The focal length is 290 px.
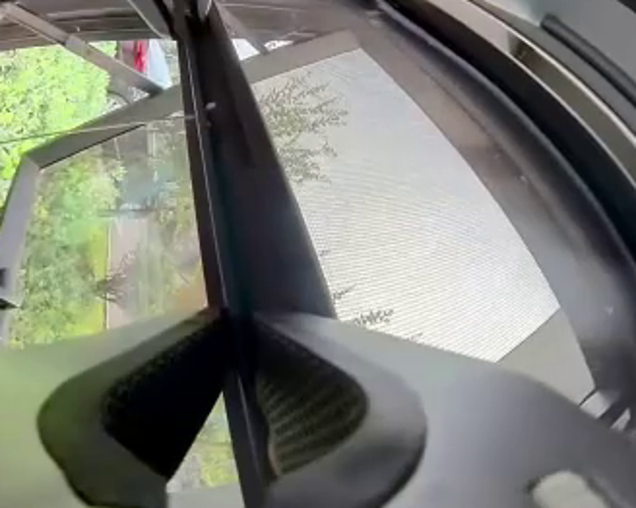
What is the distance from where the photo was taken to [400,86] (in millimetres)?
441

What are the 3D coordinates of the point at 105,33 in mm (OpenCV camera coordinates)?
(-333, -344, 300)

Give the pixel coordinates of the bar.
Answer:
(227, 190)

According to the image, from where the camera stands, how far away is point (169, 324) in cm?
9.4

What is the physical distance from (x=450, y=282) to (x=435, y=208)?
0.091 metres

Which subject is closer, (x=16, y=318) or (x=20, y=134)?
(x=16, y=318)

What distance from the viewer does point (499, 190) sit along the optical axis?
0.361 metres

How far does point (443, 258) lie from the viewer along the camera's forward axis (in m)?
0.352

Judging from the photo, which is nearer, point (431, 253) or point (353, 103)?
point (431, 253)

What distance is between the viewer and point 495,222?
1.183 ft

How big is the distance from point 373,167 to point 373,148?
0.033 metres

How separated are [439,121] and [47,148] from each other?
0.739m

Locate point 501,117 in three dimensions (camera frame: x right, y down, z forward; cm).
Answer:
(23.4, -15.0, 32.6)

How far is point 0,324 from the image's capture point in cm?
29.8

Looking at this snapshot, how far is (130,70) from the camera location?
368 mm

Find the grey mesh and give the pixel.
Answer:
[421,212]

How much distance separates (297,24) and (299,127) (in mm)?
207

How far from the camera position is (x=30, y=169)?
406mm

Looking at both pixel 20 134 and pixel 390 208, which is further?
pixel 20 134
